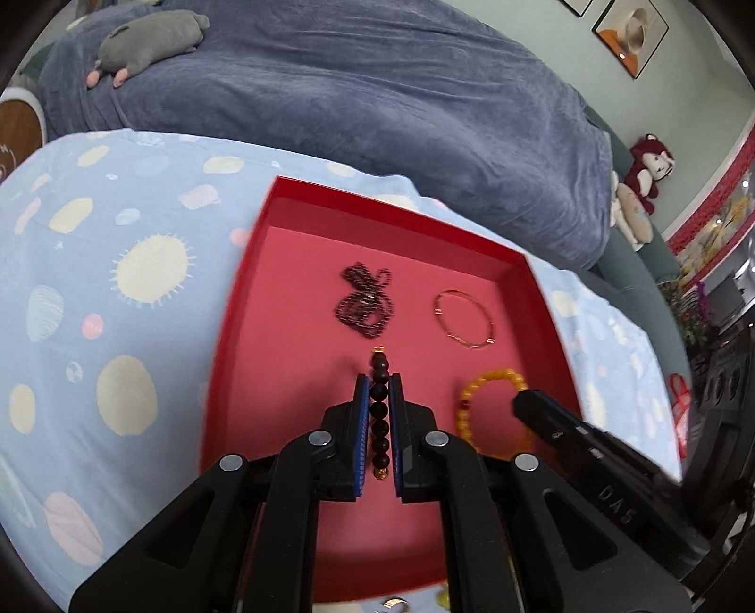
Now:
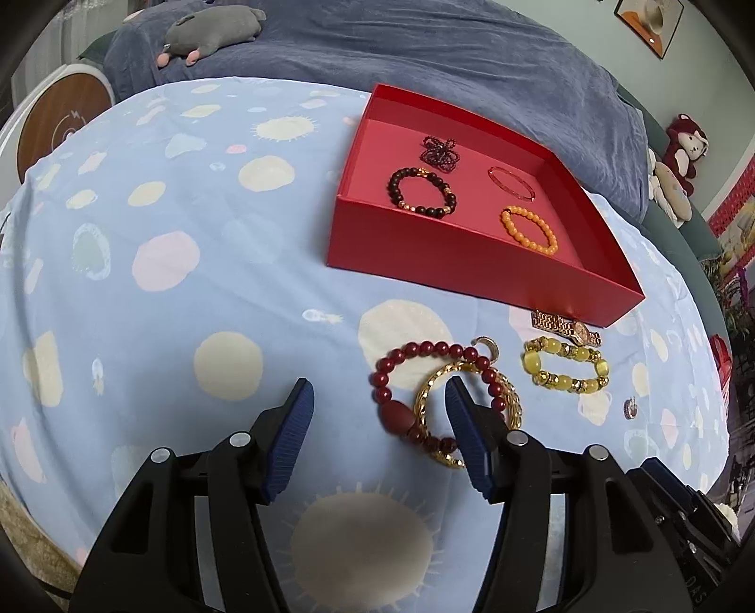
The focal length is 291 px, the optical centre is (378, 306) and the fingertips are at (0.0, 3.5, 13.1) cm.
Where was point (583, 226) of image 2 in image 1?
[544, 374]
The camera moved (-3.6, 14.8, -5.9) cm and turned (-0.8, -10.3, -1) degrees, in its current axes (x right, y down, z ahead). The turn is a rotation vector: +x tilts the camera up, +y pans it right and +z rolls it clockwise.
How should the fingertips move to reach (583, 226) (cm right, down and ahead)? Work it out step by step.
Match in image 1: (544, 374)
Lens distortion: too large to triangulate
Depth by eye ≈ 23.9 cm
Right of the camera ≈ 21.3 cm
Down from the camera ≈ -8.3 cm
From the fingertips = (right, down, depth) - fingertips = (21.3, -8.3, 23.9) - (0.0, 3.5, 13.1) = (21.3, -11.8, 10.8) cm
Between the fingers? no
